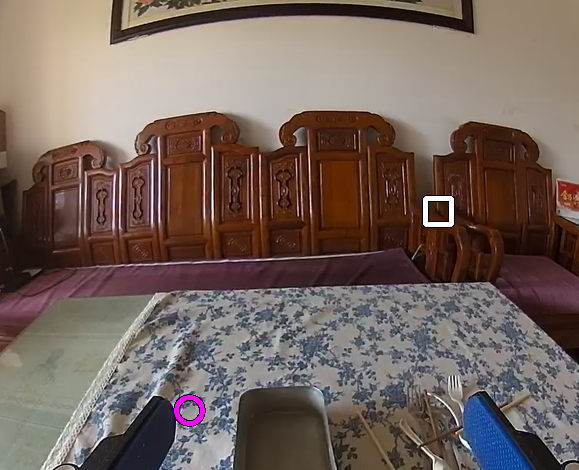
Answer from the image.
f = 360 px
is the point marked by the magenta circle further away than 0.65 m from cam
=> No
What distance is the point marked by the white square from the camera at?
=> Roughly 1.546 m
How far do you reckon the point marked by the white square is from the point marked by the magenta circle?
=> Roughly 1.399 m
